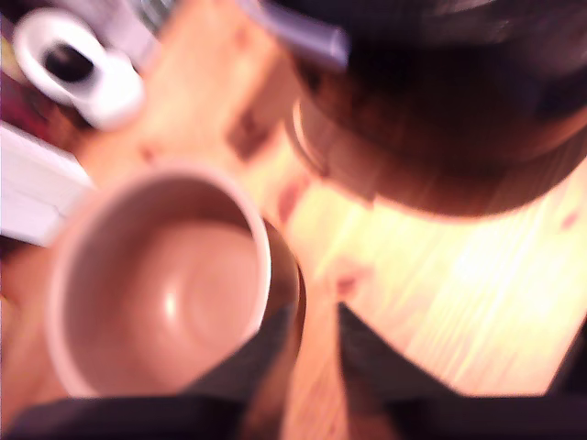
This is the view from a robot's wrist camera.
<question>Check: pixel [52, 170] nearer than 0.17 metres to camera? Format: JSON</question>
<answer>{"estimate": false}</answer>
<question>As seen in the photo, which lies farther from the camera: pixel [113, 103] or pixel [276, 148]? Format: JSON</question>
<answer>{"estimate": "pixel [113, 103]"}</answer>
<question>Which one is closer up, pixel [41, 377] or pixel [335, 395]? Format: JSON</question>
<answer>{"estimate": "pixel [335, 395]"}</answer>
